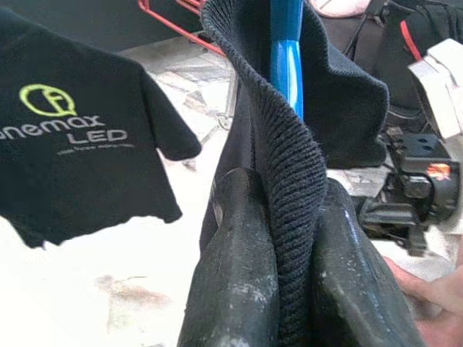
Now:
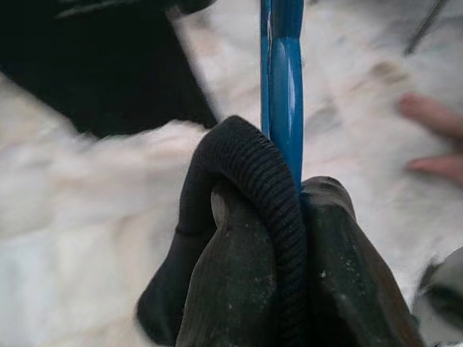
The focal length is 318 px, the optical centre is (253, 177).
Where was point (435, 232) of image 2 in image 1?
out of view
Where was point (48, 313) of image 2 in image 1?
out of view
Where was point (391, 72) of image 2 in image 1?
hidden
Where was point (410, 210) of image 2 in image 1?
out of view
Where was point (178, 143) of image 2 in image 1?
[147, 284]
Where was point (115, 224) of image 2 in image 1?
out of view
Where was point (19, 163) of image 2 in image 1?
out of view
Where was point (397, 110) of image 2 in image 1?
hidden
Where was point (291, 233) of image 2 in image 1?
on the gripper
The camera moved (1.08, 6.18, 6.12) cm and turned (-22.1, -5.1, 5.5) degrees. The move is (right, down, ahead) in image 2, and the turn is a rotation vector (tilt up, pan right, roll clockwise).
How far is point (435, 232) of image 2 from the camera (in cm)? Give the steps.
Same point in image 1: out of view, so can't triangulate
Depth by eye ≈ 80.4 cm
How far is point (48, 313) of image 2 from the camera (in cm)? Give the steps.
Same point in image 1: out of view, so can't triangulate
Depth by eye ≈ 74.0 cm
